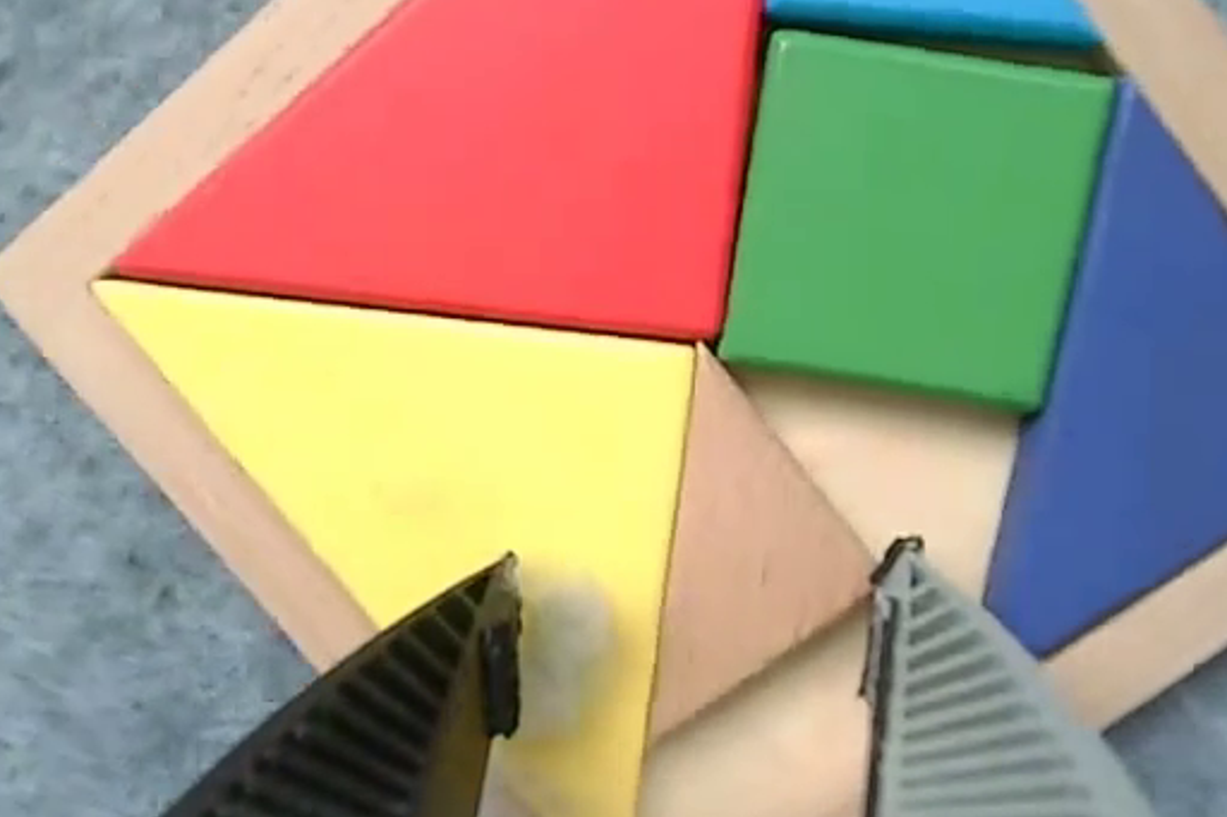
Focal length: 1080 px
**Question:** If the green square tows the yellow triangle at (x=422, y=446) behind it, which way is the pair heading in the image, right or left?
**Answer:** Right

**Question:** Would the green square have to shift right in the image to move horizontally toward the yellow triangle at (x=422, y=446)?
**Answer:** No

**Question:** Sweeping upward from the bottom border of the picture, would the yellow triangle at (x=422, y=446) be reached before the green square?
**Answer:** Yes

